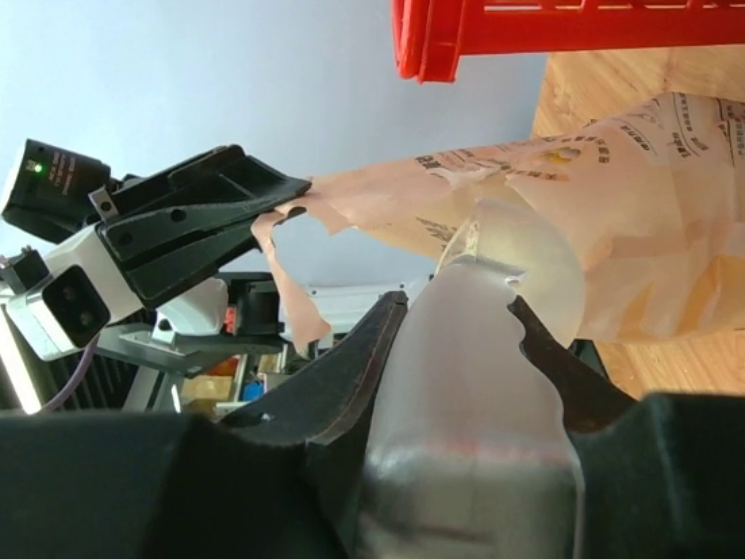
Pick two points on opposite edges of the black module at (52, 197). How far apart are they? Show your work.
True size ≈ 6.0 cm
Opposite edges: (34, 234), (74, 153)
Size in pixels = sqrt((74 - 34)^2 + (234 - 153)^2) = 90 px
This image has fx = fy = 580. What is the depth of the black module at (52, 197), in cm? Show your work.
Distance from the camera = focal length * true size / size in pixels = 580 * 6.0 / 90 = 38.7 cm
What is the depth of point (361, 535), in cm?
6.4
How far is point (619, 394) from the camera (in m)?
0.079
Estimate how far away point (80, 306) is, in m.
0.337
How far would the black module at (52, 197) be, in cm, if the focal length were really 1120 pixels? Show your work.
Distance from the camera = focal length * true size / size in pixels = 1120 * 6.0 / 90 = 74.7 cm
